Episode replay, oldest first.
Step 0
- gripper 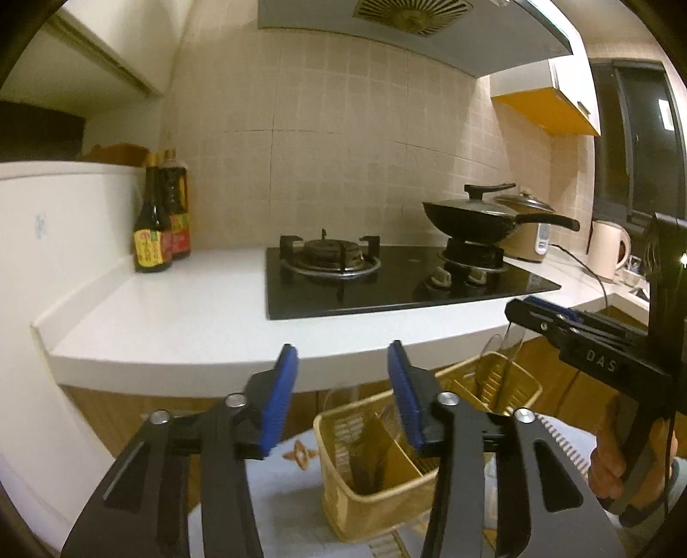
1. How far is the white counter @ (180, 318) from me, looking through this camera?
31.9 centimetres.
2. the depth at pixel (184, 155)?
Its depth is about 61.6 centimetres.
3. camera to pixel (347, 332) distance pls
Somewhere near 32.3 centimetres.
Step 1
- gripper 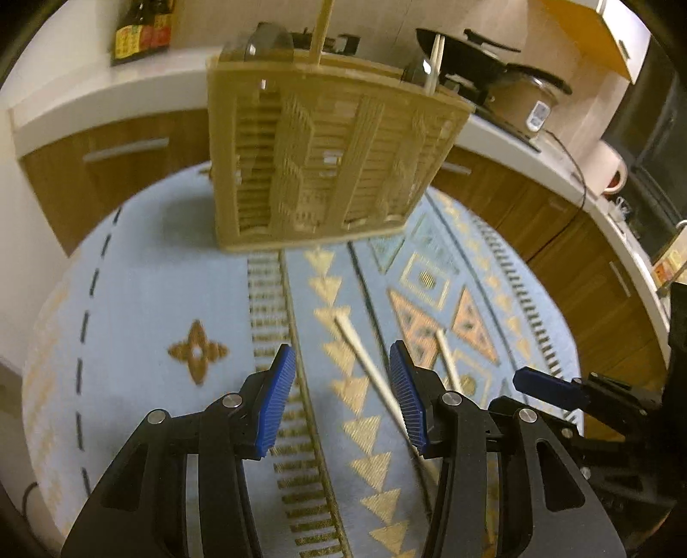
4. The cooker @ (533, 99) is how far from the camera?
55.3 centimetres from the camera.
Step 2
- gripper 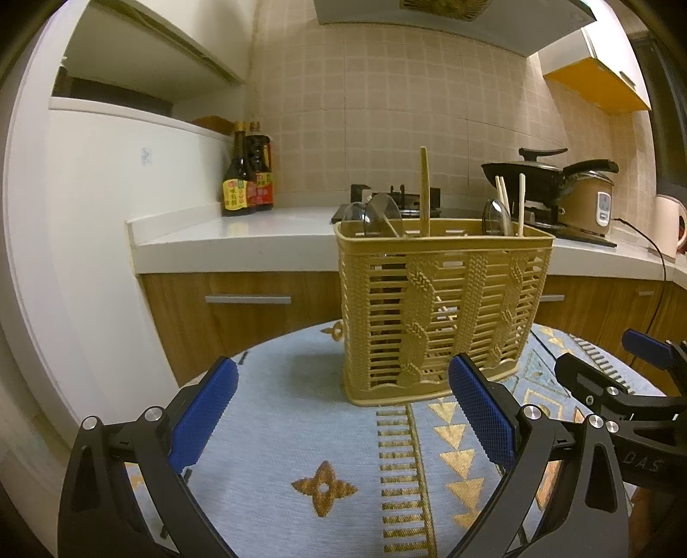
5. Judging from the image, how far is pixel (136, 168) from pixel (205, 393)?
They're about 47.6 centimetres apart.
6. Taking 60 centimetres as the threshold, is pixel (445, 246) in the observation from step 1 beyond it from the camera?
No.
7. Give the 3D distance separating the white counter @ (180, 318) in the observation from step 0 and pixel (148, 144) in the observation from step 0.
About 62.4 centimetres apart.
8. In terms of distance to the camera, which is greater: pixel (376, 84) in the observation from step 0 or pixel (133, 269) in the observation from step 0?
Pixel (376, 84) in the observation from step 0 is the more distant one.
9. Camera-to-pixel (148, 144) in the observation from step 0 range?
I'd estimate 54.1 centimetres.
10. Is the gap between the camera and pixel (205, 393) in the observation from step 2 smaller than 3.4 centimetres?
No.
